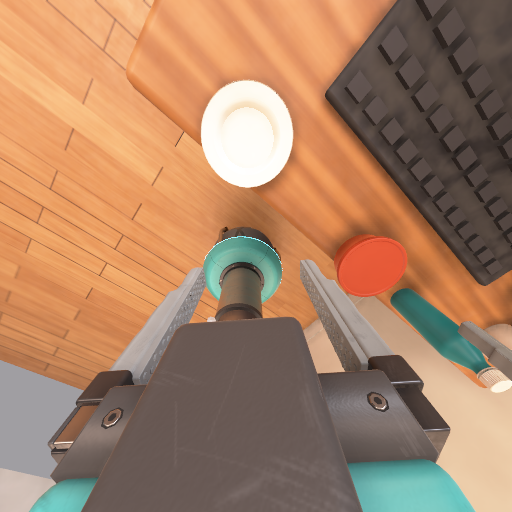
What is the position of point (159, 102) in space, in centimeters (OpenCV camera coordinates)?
(-14.3, -22.7, 29.0)

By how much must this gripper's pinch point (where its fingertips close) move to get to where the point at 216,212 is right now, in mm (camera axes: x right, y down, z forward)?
(-222, -262, 948)

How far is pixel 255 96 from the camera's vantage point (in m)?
0.277

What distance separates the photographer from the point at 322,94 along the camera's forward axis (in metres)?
0.288

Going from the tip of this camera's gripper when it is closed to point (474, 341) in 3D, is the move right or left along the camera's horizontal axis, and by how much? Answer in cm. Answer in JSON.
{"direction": "right", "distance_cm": 24.4}

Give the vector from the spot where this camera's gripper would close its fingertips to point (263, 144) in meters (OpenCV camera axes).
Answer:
(0.015, -0.190, 0.141)

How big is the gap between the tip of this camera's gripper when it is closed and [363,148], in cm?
30.1

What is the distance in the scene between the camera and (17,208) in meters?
1.082

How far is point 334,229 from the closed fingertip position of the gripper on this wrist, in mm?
268

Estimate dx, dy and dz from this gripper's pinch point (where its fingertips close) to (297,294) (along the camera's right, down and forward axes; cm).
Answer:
(29.4, 25.6, 120.6)

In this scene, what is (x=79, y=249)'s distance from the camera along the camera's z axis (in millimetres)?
1193

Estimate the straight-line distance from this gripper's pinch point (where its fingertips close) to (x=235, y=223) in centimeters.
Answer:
100.6

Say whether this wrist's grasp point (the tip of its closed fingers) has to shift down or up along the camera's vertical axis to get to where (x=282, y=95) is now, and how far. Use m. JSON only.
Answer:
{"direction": "up", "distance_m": 0.250}

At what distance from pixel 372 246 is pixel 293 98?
26.7 centimetres

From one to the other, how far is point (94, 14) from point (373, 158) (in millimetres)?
1231

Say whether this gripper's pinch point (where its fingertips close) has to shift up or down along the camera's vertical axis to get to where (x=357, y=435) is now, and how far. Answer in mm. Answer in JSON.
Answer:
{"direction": "down", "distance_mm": 25}

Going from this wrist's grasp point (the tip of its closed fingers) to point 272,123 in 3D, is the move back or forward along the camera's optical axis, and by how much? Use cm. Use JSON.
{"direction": "forward", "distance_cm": 12.8}

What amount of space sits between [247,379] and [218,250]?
0.794 meters

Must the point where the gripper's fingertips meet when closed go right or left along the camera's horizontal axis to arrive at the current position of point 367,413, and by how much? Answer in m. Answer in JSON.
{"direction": "right", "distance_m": 0.030}

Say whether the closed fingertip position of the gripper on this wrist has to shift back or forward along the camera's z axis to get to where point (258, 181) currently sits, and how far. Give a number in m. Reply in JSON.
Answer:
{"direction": "forward", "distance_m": 0.157}
